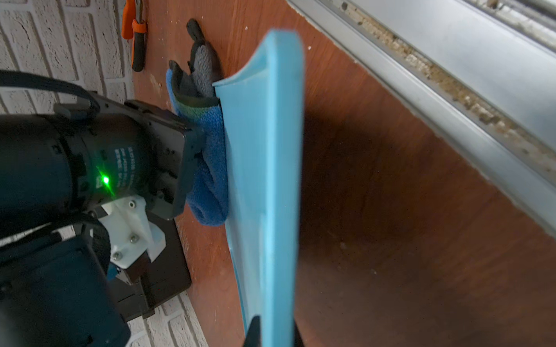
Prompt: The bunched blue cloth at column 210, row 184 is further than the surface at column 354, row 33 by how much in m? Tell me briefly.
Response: Just about 0.098 m.

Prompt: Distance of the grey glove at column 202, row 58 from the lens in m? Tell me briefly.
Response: Approximately 0.261 m.

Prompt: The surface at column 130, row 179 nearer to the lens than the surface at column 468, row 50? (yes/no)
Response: no

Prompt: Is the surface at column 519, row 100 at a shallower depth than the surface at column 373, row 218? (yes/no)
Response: yes

